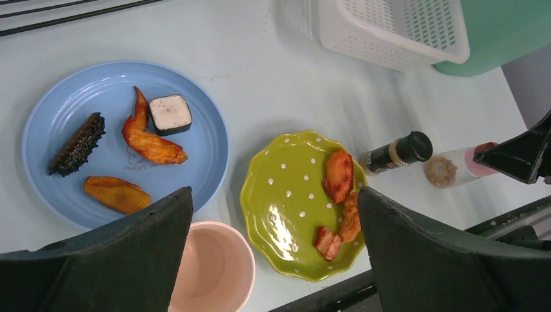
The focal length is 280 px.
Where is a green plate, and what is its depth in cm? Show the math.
Position in the image: (288, 206)
Edge pixels: (283, 134), (315, 282)
Size in the image = √((315 − 283)² + (282 − 134)²) = 151 px
Real size ≈ 19.1 cm
Depth = focal length × real size ÷ size in the image = 280 × 19.1 ÷ 151 = 35.4 cm
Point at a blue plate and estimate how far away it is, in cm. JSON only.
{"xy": [96, 90], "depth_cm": 31.1}
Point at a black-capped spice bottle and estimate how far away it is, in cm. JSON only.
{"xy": [408, 151], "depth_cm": 35.6}
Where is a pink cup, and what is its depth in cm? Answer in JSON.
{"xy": [215, 279], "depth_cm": 31.4}
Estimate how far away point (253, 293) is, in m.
0.334
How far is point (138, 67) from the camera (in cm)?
32.8
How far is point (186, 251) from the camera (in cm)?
31.0
